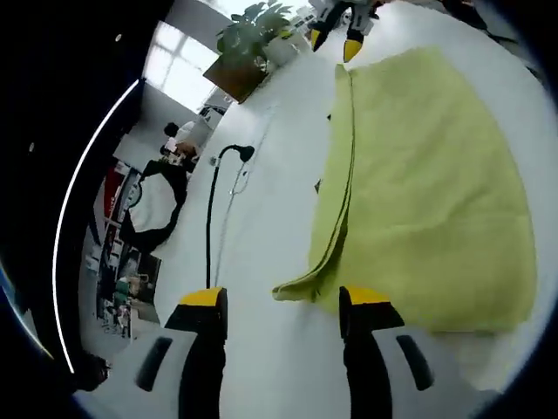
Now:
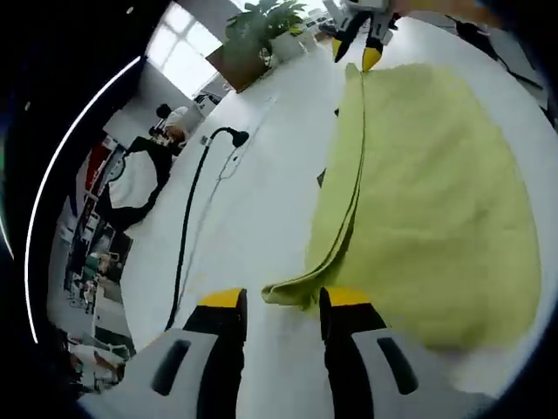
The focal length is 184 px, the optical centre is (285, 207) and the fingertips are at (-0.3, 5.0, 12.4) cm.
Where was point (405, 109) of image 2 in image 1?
[393, 101]
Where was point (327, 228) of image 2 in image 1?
[322, 232]
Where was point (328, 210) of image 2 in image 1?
[323, 215]
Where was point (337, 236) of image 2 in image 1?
[331, 238]
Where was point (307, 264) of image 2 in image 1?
[309, 266]
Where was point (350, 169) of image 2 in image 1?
[341, 173]
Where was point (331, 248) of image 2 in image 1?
[326, 249]
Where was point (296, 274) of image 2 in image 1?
[299, 275]
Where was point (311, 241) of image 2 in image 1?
[311, 245]
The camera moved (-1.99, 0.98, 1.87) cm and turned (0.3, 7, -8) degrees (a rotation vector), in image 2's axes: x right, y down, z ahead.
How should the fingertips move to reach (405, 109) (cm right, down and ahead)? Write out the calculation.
In image 1: (393, 101)
Lens distortion: too large to triangulate
Depth by eye ≈ 16.0 cm
Right of the camera ≈ 14.3 cm
Down from the camera ≈ -11.6 cm
Offset = (right, down, depth) - fingertips = (14.3, -11.6, 16.0) - (-0.3, 5.0, 12.4) = (14.6, -16.6, 3.6) cm
Is that point where the fingertips would close? no
